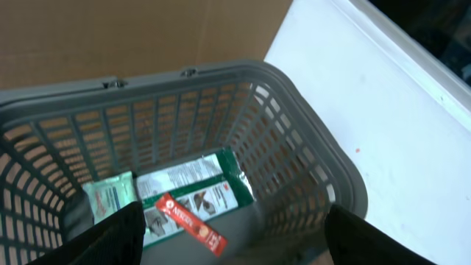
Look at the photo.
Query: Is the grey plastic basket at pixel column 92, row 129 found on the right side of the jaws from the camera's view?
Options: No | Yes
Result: No
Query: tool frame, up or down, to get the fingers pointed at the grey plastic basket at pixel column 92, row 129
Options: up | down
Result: down
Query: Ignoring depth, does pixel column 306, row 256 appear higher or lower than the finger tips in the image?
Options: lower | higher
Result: lower
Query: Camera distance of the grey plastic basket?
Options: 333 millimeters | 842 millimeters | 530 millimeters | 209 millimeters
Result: 333 millimeters
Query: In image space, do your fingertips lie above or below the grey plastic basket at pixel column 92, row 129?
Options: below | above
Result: below
